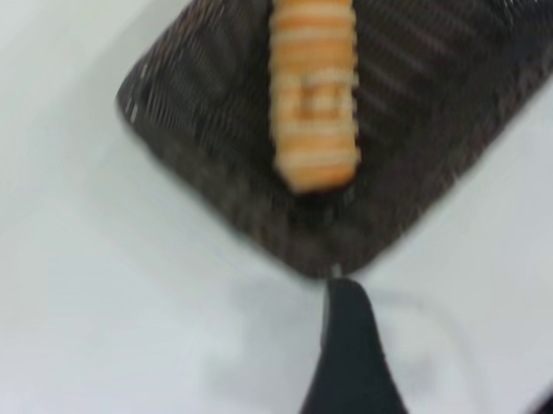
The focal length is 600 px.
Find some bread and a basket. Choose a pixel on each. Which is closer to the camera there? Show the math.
Bread: pixel (314, 85), depth ≈ 40.6 cm
Basket: pixel (188, 128), depth ≈ 44.9 cm
Compare the depths: 40.6 < 44.9
Answer: bread
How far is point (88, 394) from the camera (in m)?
0.450
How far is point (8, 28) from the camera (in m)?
0.502
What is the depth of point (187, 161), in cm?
37.9
